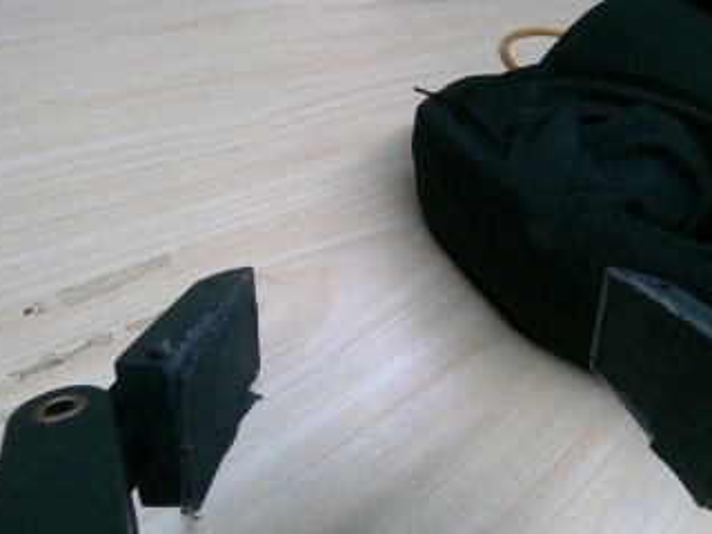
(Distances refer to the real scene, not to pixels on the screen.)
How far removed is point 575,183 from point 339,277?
4.58 inches

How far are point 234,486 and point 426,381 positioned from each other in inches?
2.86

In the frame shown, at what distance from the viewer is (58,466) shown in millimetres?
55

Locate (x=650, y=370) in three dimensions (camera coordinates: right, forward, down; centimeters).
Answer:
(5.1, 8.0, 1.8)

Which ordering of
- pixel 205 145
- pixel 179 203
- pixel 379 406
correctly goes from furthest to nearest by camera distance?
pixel 205 145, pixel 179 203, pixel 379 406

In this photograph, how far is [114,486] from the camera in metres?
0.052

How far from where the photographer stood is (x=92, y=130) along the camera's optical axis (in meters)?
0.249

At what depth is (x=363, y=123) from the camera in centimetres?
29.0

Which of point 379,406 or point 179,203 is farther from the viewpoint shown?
point 179,203

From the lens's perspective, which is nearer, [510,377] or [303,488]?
[303,488]

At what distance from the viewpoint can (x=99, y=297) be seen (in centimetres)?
18.3

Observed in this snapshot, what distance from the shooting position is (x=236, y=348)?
3.51 inches

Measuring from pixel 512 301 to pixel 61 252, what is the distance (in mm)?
179

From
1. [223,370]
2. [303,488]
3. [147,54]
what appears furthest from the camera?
[147,54]

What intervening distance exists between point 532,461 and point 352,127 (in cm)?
20.3

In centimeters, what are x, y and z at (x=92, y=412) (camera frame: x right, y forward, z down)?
(-3.4, 6.3, 1.9)

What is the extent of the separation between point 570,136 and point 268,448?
19.2 centimetres

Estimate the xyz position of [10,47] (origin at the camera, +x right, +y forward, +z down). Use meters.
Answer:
(-0.199, 0.289, -0.126)

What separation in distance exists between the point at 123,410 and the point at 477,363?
0.141 metres

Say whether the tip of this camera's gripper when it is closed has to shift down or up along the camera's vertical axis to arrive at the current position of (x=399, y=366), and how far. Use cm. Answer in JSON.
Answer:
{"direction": "down", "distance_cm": 2.9}

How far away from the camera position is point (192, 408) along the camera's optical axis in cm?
7.1

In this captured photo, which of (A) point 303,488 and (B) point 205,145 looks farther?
(B) point 205,145

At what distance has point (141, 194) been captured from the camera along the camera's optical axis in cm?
22.3

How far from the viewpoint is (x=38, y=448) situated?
5.8 cm

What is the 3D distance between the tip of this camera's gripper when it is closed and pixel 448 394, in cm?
7.3

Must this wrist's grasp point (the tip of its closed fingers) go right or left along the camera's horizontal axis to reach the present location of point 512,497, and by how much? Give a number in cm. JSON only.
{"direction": "right", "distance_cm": 3.4}

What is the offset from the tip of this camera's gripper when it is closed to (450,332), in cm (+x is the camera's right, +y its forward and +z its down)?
(2.2, 7.9, 1.9)
